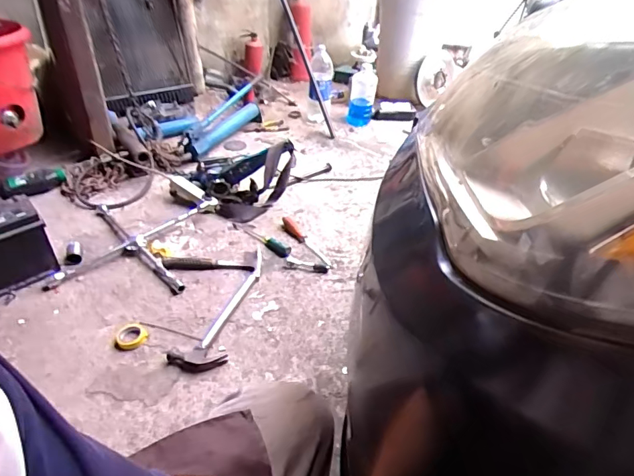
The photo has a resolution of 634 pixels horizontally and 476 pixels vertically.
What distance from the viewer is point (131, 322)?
1.18 m

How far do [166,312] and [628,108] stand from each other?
113.8 centimetres

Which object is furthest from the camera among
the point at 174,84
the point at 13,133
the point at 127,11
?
the point at 174,84

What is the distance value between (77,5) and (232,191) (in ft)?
2.47

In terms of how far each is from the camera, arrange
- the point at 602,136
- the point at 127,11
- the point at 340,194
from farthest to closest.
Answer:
the point at 127,11 > the point at 340,194 > the point at 602,136

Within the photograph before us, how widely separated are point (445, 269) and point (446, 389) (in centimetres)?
24.8

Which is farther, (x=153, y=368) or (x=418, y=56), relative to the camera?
(x=418, y=56)

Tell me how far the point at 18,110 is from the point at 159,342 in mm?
870

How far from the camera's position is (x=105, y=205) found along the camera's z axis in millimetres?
1597

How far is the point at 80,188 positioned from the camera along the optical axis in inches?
64.82

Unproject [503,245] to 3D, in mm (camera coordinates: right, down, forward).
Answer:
(109, 5, 276)

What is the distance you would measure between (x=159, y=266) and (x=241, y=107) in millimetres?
1245

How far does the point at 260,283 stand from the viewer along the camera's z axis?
4.375 feet

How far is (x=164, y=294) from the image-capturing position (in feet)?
4.20

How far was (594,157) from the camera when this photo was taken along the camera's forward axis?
278 millimetres

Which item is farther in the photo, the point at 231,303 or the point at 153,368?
the point at 231,303

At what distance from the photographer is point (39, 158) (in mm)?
1702

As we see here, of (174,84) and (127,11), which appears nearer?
(127,11)

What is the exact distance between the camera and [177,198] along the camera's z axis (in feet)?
5.50

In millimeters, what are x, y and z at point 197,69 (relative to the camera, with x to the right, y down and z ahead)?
(-599, -844, 2359)

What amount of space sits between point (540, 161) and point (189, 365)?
0.95 m

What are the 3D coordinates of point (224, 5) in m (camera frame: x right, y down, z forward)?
(-0.493, -1.238, 2.504)

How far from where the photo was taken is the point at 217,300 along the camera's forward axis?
4.209ft
